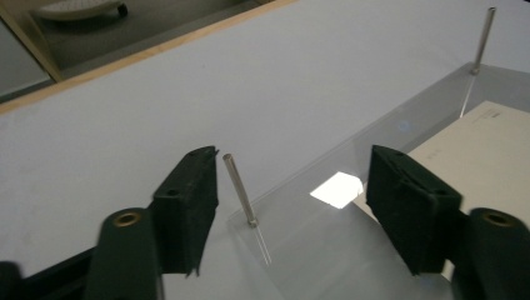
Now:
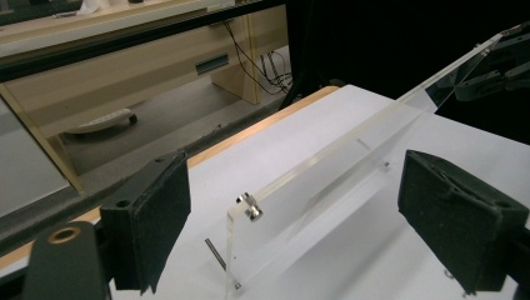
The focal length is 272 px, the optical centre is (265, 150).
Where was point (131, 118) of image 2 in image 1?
[121, 8]
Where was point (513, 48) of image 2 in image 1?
out of view
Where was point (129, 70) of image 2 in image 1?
out of view
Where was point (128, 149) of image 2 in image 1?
[117, 45]
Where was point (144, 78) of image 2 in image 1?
out of view
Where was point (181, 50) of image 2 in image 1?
out of view
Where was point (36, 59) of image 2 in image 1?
out of view
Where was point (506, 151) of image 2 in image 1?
out of view
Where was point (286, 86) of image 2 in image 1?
out of view
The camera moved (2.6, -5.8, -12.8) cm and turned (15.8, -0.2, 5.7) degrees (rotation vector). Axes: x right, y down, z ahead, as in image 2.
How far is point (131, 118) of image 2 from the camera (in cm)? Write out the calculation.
Match in image 1: (121, 8)
Lens distortion: small
Corrected for the turn = (121, 8) rotated by (-15.8, 0.2, -5.7) degrees = (126, 106)
Parallax in y = 106 - 118 = -12 px
Pixels from centre = 106 - 150 = -44 px
Depth = (focal length · move down - pixels from centre · move ahead) / parallax = (272 · (-5.8) - (-44) · (-12.8)) / (-12) = (-1577.6 - 563.2) / (-12) = -2140.8 / (-12) = 178.4 cm
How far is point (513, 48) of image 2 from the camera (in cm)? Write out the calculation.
Match in image 1: out of view, so can't triangulate
Estimated depth ≈ 29.2 cm
